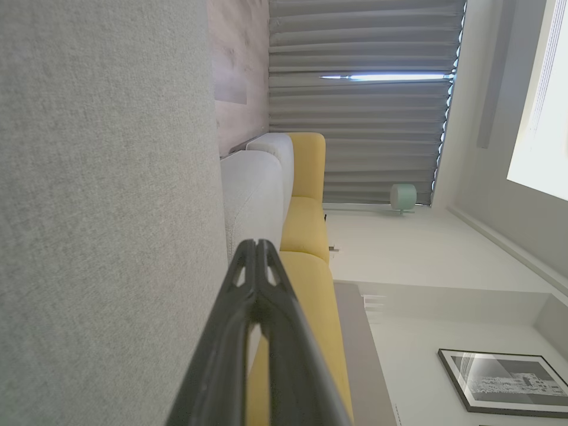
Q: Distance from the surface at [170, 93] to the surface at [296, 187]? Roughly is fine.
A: Best guess: 9 feet.
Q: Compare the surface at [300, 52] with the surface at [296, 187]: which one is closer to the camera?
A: the surface at [296, 187]
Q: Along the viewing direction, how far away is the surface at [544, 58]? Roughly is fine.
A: The camera is 8 feet from the surface at [544, 58].
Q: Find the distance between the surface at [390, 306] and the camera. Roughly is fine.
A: Maybe 7 feet.
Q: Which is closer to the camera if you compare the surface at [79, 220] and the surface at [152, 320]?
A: The surface at [79, 220] is in front.
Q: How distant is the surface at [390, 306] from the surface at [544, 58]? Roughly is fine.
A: I'd say 8 feet.
